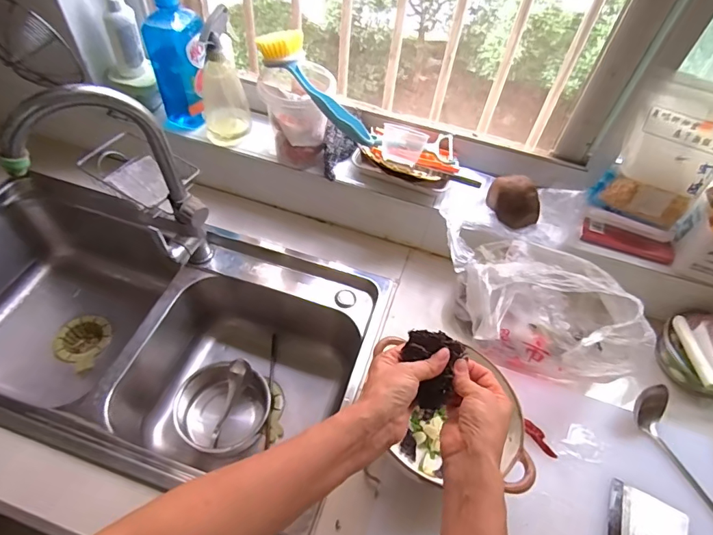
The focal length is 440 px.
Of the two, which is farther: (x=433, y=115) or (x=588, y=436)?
(x=433, y=115)

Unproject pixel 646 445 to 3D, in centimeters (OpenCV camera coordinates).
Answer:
(40.4, 24.9, 61.5)

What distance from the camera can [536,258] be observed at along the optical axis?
66.9cm

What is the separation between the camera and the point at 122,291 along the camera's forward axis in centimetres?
102.5

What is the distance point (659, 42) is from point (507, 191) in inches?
10.65

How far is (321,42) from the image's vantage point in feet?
3.44

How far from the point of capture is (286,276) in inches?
32.66

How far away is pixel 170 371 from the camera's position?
31.75 inches

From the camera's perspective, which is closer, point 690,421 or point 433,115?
point 690,421

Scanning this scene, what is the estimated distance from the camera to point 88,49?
76.5cm

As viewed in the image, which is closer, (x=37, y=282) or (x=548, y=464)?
(x=548, y=464)

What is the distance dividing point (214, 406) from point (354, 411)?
508 millimetres

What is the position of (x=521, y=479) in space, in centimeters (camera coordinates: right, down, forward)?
(19.1, 24.5, 51.1)

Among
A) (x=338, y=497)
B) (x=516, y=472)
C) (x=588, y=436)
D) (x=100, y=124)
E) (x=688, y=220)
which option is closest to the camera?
(x=516, y=472)

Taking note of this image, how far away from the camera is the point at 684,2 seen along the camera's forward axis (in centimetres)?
55.0

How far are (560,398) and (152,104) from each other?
0.89 meters

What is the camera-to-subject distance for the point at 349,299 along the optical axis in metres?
0.79

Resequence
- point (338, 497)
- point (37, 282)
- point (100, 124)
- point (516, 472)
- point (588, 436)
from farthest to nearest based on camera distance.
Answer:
point (37, 282) → point (100, 124) → point (588, 436) → point (338, 497) → point (516, 472)

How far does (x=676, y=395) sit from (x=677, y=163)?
401mm

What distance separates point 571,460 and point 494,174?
0.47m

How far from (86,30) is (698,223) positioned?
1047mm

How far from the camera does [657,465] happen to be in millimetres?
601

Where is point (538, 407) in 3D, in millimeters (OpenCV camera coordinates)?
(280, 215, 677)
